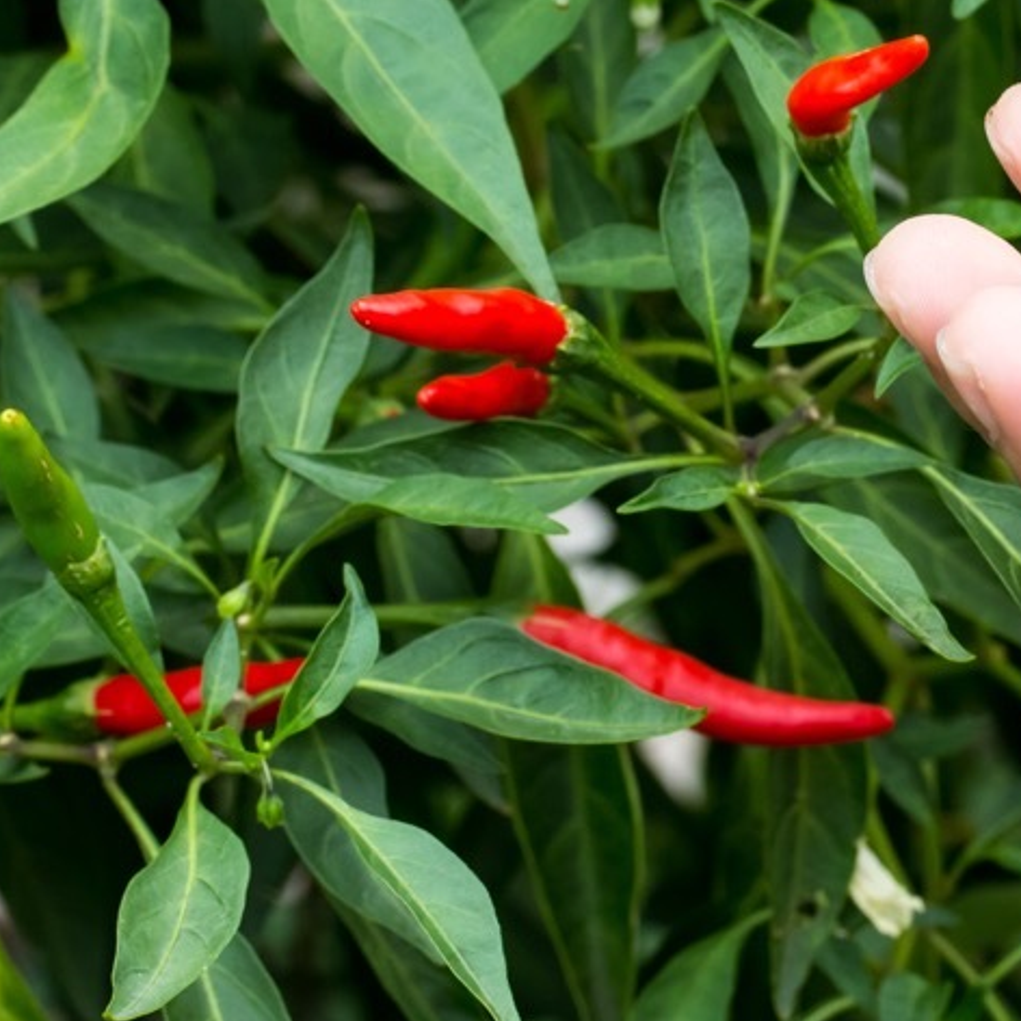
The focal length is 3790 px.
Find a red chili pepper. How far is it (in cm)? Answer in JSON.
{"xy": [706, 686], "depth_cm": 44.4}
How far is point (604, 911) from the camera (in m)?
0.45
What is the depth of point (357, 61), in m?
0.41
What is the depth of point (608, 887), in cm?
45.2
